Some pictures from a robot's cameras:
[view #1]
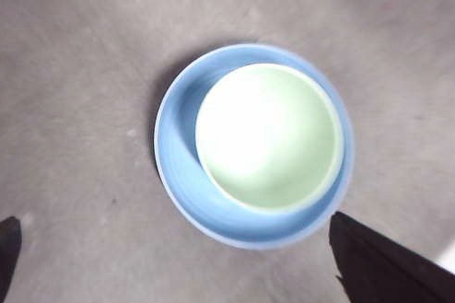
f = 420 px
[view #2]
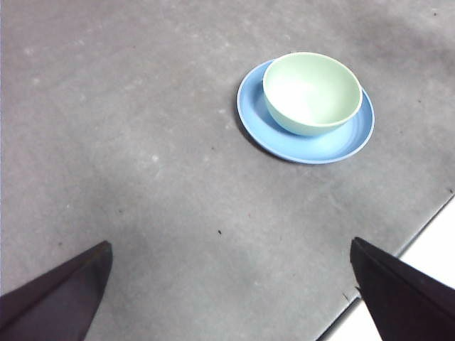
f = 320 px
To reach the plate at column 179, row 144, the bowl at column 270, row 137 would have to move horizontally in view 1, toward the left.
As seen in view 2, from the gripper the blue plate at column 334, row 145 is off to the right.
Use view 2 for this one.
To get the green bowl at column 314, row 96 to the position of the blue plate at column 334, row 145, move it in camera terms 1.8 cm right, 8.2 cm down and 4.6 cm back.
